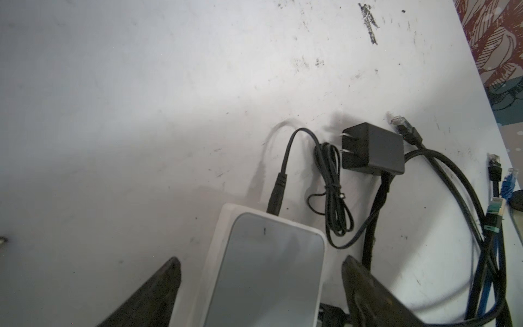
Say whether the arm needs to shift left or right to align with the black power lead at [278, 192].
right

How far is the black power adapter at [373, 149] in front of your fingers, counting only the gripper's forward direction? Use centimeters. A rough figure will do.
approximately 7 centimeters

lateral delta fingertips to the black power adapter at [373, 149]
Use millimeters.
92 millimeters to the right

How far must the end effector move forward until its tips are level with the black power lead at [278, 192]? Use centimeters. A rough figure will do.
approximately 5 centimeters

